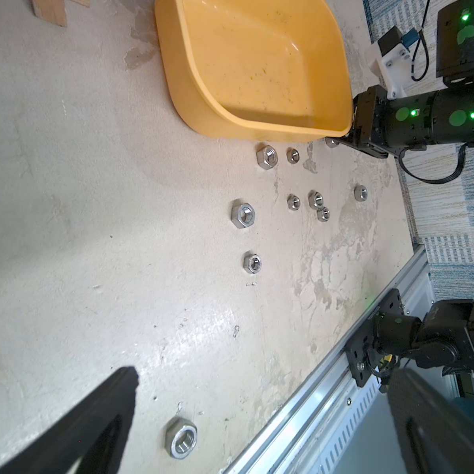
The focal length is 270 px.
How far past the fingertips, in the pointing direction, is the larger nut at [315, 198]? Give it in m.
approx. 0.290 m
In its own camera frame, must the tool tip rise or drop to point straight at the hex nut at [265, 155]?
up
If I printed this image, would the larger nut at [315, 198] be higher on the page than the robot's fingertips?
yes
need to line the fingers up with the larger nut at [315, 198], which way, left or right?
right
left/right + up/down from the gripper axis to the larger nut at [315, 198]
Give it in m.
right: 0.067 m, down: 0.044 m
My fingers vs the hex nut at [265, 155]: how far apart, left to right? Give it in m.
left: 0.003 m
